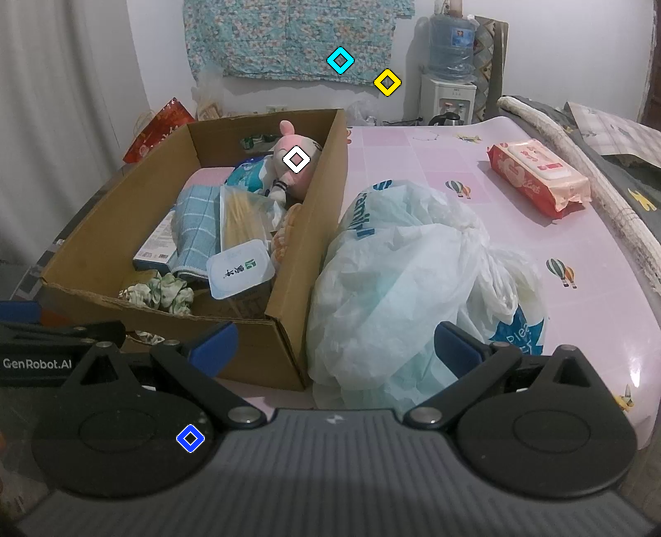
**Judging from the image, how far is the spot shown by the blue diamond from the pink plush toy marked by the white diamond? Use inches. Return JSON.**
{"result_in": 15.2}

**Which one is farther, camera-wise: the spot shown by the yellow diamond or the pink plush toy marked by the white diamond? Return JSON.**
{"result": "spot shown by the yellow diamond"}

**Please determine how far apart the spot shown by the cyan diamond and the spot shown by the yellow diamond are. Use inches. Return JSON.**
{"result_in": 12.2}

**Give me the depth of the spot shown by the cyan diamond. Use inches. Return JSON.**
{"result_in": 58.8}

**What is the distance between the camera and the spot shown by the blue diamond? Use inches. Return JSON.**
{"result_in": 1.8}

